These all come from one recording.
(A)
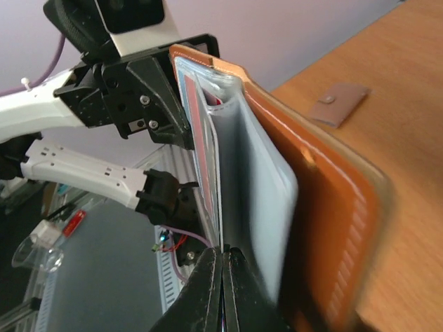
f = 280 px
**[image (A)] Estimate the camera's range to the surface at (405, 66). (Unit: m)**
0.549

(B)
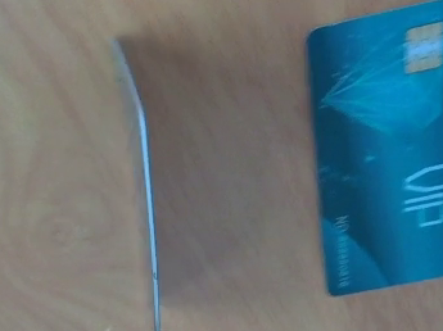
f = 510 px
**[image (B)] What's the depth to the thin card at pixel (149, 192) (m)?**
0.133

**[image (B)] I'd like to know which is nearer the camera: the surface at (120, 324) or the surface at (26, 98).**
surface at (26, 98)

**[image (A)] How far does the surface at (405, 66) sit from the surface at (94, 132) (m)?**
0.758

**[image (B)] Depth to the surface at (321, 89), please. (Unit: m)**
0.127

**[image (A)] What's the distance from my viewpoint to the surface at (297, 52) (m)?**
0.755

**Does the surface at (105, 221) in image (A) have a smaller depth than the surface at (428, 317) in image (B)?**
no

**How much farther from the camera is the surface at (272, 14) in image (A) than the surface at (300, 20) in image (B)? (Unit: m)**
0.557

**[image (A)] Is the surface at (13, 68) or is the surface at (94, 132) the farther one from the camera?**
surface at (94, 132)

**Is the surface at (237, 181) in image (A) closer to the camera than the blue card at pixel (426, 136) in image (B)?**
yes

